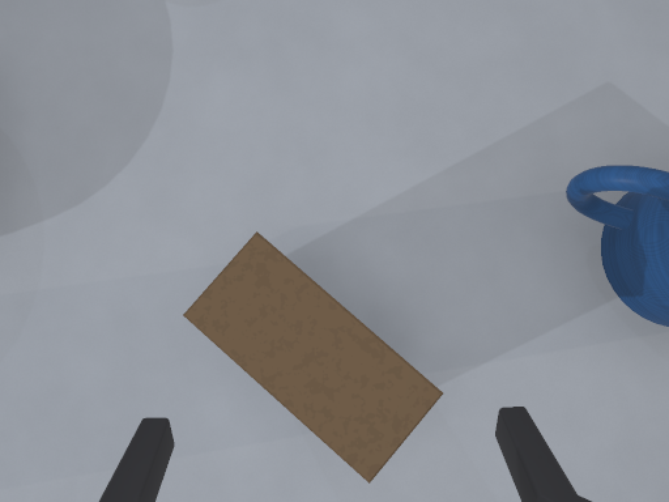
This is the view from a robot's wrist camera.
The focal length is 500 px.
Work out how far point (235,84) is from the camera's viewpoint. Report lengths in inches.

10.3 inches, roughly.

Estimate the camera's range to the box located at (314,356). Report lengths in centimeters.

Close to 16.5 centimeters.

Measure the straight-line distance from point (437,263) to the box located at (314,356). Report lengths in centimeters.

Approximately 10.7 centimeters.

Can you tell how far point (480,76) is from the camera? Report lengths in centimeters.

I'd say 26.0 centimeters.

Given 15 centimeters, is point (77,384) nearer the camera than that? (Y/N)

N

